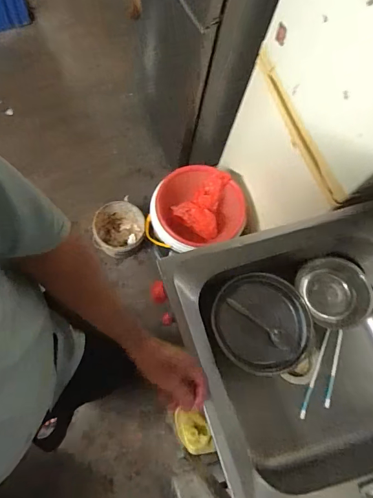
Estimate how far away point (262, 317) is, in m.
0.76
